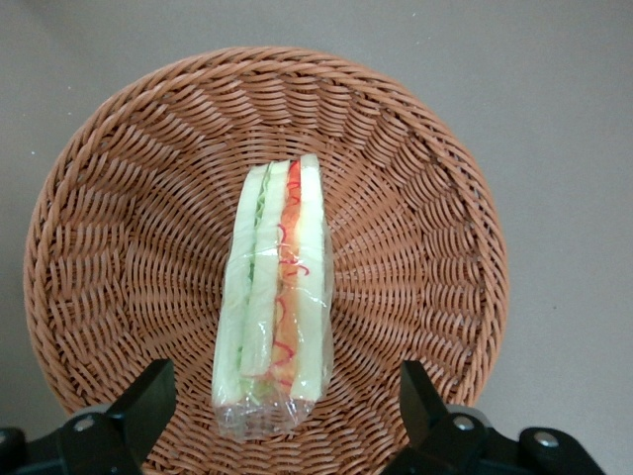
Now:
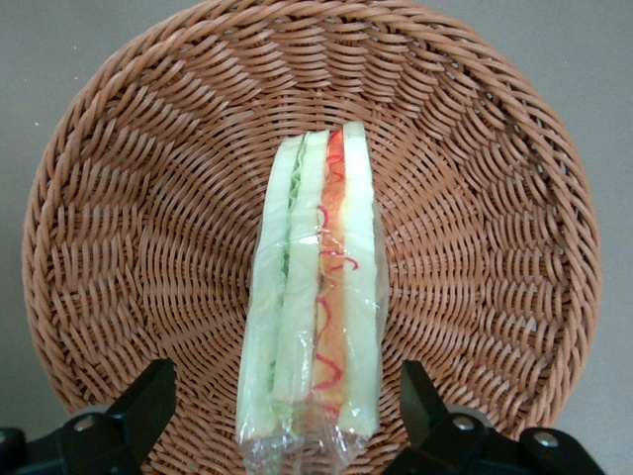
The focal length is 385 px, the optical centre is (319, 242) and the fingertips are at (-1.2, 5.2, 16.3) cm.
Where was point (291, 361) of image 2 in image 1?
[254, 344]
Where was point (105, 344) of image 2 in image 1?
[95, 346]
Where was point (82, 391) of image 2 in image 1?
[75, 387]
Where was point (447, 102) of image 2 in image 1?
[385, 138]
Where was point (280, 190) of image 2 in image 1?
[248, 211]
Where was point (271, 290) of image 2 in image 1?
[239, 292]
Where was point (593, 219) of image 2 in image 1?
[500, 233]
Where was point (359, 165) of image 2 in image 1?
[312, 191]
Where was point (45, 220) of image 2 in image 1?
[46, 237]
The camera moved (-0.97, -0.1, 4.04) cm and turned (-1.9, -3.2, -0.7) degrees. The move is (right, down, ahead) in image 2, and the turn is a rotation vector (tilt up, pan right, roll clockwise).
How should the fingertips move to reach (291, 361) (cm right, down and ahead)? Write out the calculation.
Same point in image 1: (254, 344)
Lens distortion: small
Corrected for the turn = (254, 344) rotated by (1.9, 3.2, 0.7) degrees = (275, 329)
Shift in y = 329 - 361 = -32 px
Pixels from centre = 329 - 242 = 87 px
Depth = (focal length × move down - pixels from centre × move ahead) / shift = (385 × (-0.1) - 87 × 4.04) / (-32) = (-38.5 - 351.48) / (-32) = -389.98 / (-32) = 12.2 cm
Right of the camera = (x - centre x) × depth / focal length = (291 - 319) × 12.2 / 385 = -0.9 cm
Down from the camera = (y - centre y) × depth / focal length = (361 - 242) × 12.2 / 385 = 3.8 cm
From the fingertips = (right, down, depth) - fingertips = (-0.9, 3.8, 12.2) - (-1.2, 5.2, 16.3) = (0.3, -1.4, -4.1) cm
If I closed now, would that point be between the fingertips? no
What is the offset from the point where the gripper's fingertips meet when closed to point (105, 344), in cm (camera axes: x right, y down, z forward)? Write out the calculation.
Same point in image 1: (95, 346)
Lens distortion: small
Corrected for the turn = (95, 346) rotated by (1.9, 3.2, 0.7) degrees = (123, 327)
Shift in x = 123 - 105 = 18 px
Pixels from centre = 123 - 319 = -196 px
Depth = (focal length × move right - pixels from centre × move ahead) / shift = (385 × (-0.97) - (-196) × 4.04) / 18 = (-373.45 - (-791.84)) / 18 = 418.39 / 18 = 23.2 cm
Right of the camera ≈ -13.0 cm
Down from the camera ≈ 6.2 cm
From the fingertips = (right, down, depth) - fingertips = (-13.0, 6.2, 23.2) - (-1.2, 5.2, 16.3) = (-11.8, 1.0, 6.9) cm
If I closed now, would that point be between the fingertips? no
